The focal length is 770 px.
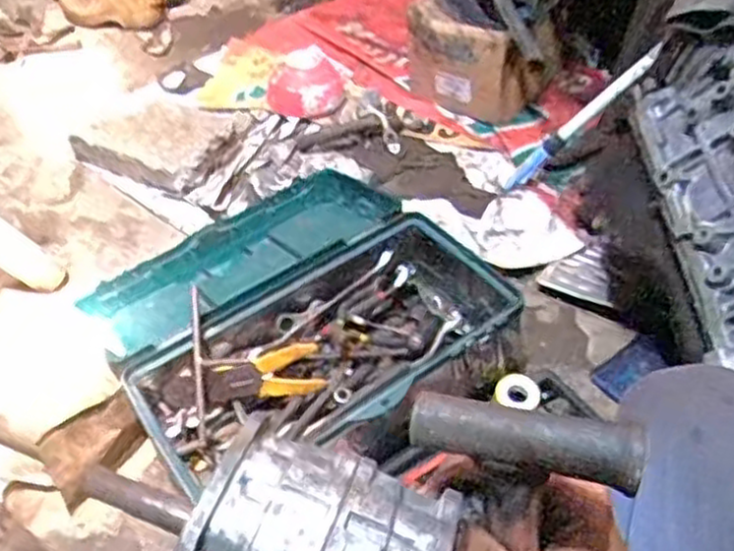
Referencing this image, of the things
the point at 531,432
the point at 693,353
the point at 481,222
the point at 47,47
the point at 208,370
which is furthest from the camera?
the point at 47,47

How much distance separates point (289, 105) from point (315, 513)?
3.857 ft

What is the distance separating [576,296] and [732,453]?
636mm

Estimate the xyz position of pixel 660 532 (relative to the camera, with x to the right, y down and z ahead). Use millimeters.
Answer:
(177, 155, 463)

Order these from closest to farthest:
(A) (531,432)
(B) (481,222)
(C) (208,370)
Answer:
(A) (531,432) < (C) (208,370) < (B) (481,222)

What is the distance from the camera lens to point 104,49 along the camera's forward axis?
1612 mm

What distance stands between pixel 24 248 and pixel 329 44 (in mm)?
765

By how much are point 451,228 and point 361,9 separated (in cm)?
65.3

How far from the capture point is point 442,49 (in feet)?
4.303

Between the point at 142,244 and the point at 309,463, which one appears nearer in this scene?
the point at 309,463

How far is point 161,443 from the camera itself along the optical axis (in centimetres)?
85.4

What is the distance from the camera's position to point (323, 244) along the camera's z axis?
3.604 feet

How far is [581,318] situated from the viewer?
1.086 meters

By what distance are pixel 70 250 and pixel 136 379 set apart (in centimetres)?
44.8

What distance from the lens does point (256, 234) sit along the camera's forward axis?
1174 millimetres

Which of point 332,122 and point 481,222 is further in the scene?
point 332,122

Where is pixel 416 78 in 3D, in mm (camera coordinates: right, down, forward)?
(91, -361, 1404)

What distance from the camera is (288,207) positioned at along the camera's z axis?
1.203 m

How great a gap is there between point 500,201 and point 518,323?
0.245 metres

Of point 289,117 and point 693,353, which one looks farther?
point 289,117

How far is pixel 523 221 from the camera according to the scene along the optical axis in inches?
47.36

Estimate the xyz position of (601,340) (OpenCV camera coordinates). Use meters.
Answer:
(0.324, 0.090, 1.061)

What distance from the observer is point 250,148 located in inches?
53.44
